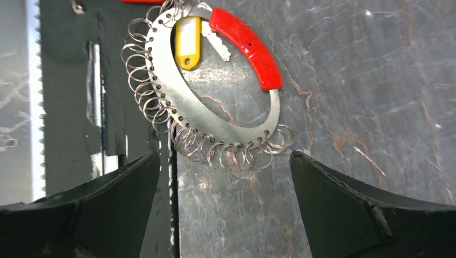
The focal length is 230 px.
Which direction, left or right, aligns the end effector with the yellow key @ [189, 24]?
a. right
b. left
b. left
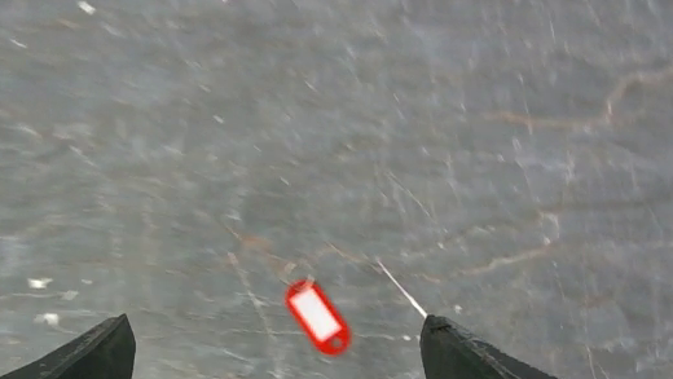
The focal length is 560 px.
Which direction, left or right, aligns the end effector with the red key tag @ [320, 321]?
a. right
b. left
a. right
